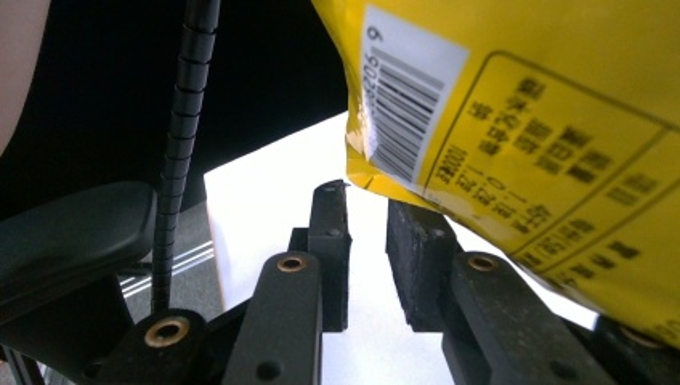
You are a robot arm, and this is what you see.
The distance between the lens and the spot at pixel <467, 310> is 2.6 inches.
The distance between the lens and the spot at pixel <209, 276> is 46.4 inches.
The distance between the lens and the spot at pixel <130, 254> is 8.9 inches.
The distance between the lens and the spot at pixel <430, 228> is 3.2 inches.
